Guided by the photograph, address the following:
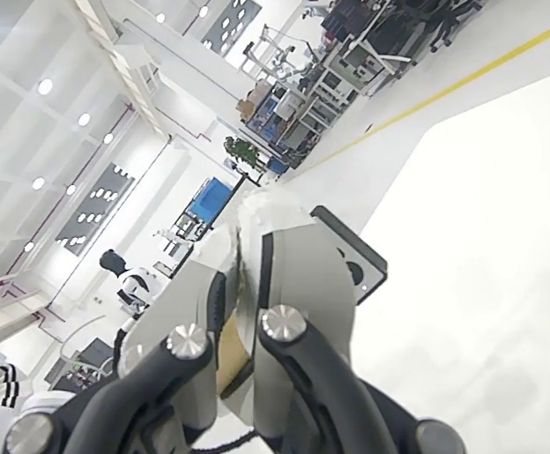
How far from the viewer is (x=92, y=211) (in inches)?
252.80

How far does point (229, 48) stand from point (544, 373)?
751.8 centimetres

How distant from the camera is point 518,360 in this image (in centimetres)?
32.8

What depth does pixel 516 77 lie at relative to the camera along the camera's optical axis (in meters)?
2.46

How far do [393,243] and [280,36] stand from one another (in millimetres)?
7129

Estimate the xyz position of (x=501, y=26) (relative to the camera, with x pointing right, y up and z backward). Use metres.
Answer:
(1.728, 1.539, -3.363)

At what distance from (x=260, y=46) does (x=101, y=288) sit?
4.82 m

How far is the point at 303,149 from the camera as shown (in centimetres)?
695.1

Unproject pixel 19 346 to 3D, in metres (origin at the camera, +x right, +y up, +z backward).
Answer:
(-4.008, -1.897, -6.104)

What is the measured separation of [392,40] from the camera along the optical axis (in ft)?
17.88

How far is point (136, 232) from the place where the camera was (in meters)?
6.49

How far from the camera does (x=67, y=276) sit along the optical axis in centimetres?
630.8

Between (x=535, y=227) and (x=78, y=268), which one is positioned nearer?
(x=535, y=227)

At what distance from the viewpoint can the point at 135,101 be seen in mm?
6486

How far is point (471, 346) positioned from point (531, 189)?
0.568 feet

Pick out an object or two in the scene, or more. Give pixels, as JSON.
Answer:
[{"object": "lock", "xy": [230, 352]}]
